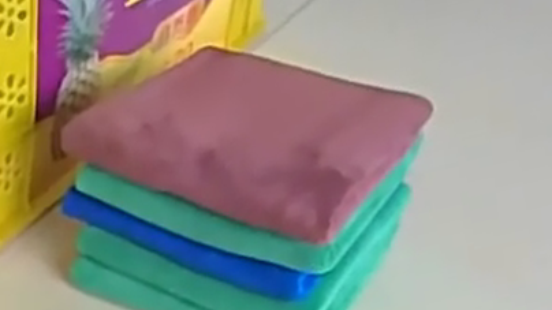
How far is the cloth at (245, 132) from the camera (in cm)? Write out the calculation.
Edge pixels: (61, 146), (431, 104)
Actual size ~ 22.6 cm
Apparent size = sqrt((431 - 61)**2 + (146 - 104)**2) = 372 px
Focal length ~ 1030 px
Distance from the camera = focal length * actual size / apparent size = 1030 * 22.6 / 372 = 62.6 cm
